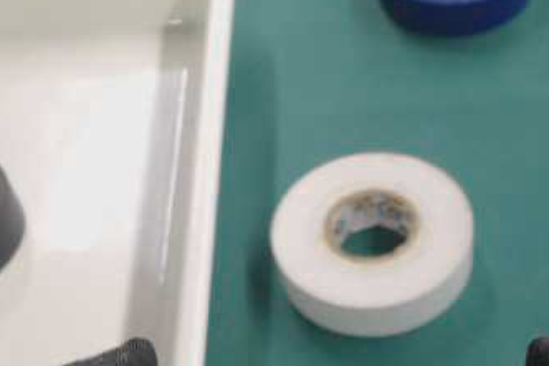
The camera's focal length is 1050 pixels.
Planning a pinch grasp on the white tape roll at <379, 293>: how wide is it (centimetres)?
approx. 7 centimetres
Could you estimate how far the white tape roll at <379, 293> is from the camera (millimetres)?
approx. 377 millimetres
